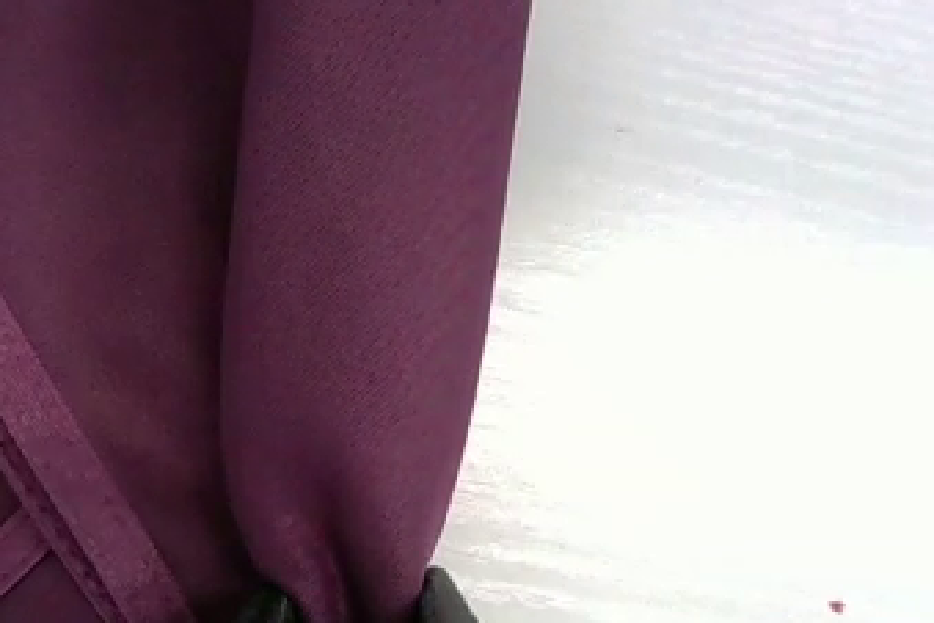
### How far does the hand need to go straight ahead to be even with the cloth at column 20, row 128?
5.2 centimetres.

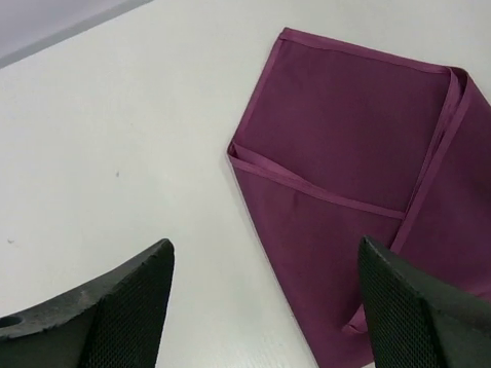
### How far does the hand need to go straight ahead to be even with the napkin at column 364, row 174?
17.8 centimetres.

